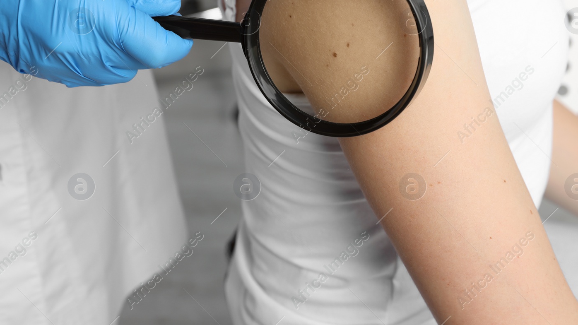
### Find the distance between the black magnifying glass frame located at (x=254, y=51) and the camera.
I'd say 14.2 inches.

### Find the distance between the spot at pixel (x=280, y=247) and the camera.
I'd say 18.2 inches.

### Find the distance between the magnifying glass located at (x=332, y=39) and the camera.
I'd say 13.5 inches.

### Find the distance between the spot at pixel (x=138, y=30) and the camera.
I'd say 16.7 inches.

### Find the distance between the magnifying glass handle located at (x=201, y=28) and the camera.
I'd say 14.8 inches.

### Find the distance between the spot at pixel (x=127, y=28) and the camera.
I'd say 16.8 inches.

